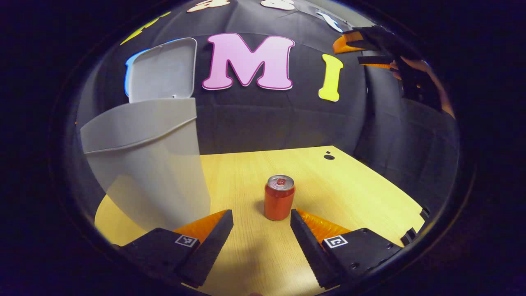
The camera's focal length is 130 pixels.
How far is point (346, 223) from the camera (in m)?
0.243
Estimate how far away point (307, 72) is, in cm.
46.2
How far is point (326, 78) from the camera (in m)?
0.486
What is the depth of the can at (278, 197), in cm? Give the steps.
Actual size ≈ 5.9 cm
Opposite edges: (264, 197), (293, 198)
Size in pixels = √((293 − 264)² + (198 − 197)²) = 29 px
Depth = focal length × actual size / size in pixels = 130 × 5.9 / 29 = 26.4 cm
